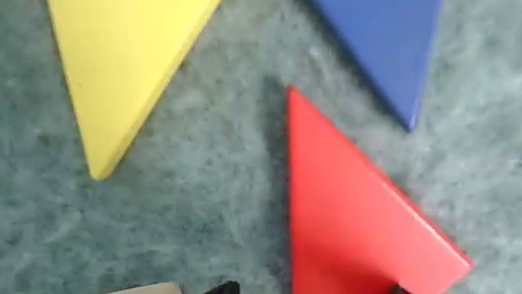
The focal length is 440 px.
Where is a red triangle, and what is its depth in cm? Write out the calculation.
Location: (362, 240)
Edges: (292, 248), (452, 244)
Apparent span = √((452 - 292)² + (248 - 244)²) = 160 px
Physical span ≈ 4.2 cm
Depth = focal length · physical span / apparent span = 440 · 4.2 / 160 = 11.6 cm
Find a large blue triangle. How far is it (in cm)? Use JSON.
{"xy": [382, 16], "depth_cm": 10.2}
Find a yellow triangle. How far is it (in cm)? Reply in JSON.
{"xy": [126, 30], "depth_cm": 10.8}
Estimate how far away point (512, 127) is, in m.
0.11
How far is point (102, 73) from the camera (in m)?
0.11
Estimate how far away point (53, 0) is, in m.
0.11
